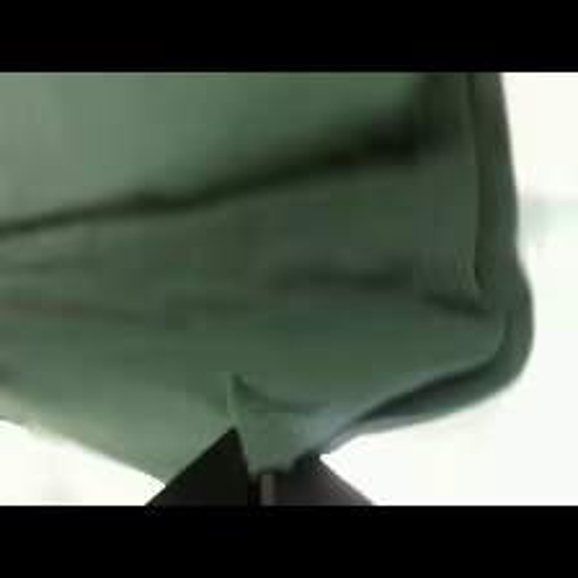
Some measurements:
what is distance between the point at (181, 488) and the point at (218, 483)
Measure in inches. 0.4
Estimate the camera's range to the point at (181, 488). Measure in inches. 5.4
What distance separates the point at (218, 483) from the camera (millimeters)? 141
